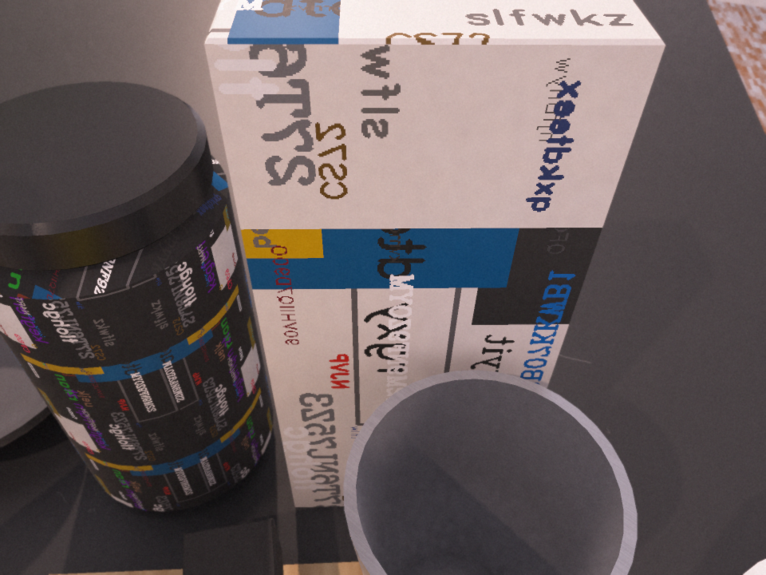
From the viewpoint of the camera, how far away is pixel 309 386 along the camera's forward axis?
0.190m

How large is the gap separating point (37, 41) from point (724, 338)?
0.556 metres

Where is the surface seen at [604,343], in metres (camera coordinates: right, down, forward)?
(0.109, 0.028, 0.309)

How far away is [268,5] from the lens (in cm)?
12.4

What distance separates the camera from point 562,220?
0.145 m

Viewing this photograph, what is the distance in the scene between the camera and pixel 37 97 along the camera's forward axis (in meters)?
0.183

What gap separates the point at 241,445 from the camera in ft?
0.779

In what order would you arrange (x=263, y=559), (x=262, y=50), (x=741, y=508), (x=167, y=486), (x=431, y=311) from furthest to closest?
(x=741, y=508)
(x=167, y=486)
(x=263, y=559)
(x=431, y=311)
(x=262, y=50)

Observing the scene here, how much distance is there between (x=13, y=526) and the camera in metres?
0.242

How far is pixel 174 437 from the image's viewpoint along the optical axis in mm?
208

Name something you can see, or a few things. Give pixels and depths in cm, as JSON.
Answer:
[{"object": "jar", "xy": [131, 291], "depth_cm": 16.1}]

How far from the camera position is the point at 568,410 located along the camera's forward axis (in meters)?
0.165

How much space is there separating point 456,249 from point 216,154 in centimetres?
30.5

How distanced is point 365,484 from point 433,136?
0.294 feet

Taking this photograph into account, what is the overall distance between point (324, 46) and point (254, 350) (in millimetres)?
135

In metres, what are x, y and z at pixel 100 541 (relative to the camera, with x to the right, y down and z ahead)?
(-0.107, 0.096, 0.239)

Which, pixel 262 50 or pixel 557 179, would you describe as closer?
pixel 262 50

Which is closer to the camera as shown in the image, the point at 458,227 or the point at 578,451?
the point at 458,227
